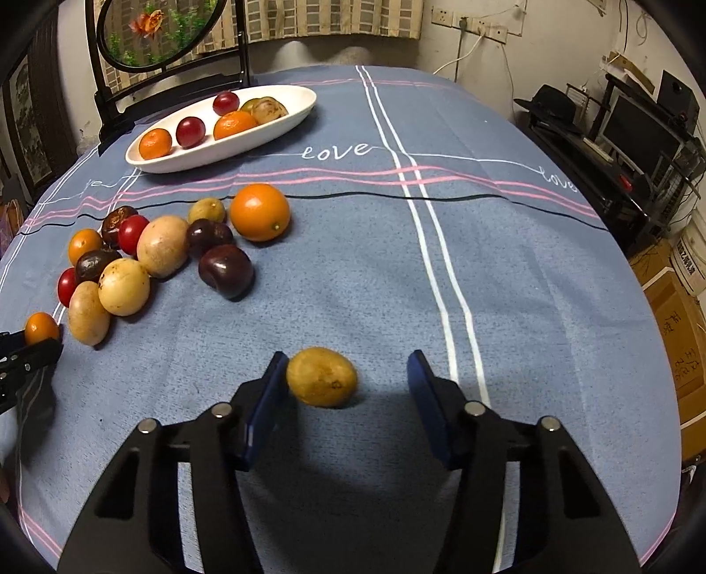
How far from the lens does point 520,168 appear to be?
0.217 metres

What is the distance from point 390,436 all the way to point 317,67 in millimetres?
697

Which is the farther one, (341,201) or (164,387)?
(341,201)

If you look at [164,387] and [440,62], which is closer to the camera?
[164,387]

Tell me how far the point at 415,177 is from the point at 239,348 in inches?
6.93

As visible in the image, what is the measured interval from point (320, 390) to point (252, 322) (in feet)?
0.191

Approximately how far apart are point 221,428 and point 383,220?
0.153 m

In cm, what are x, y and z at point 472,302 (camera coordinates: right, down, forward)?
(6.7, 0.8, 13.8)

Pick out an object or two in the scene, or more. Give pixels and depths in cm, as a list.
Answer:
- larger orange (260, 213): 14.8 cm
- blue cloth (353, 283): 14.8 cm
- small yellow-brown fruit (322, 376): 9.8 cm

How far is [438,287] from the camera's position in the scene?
145 mm

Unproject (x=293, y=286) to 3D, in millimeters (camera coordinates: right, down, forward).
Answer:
(-31, -1, 146)

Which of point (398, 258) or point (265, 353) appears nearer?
point (265, 353)

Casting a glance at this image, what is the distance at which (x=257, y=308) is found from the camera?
139 mm

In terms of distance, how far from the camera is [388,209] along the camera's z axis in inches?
7.15

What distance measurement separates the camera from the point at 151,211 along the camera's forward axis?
194mm

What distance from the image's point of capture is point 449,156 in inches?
8.80

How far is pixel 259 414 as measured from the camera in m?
0.075

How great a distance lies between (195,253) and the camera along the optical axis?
5.67 inches
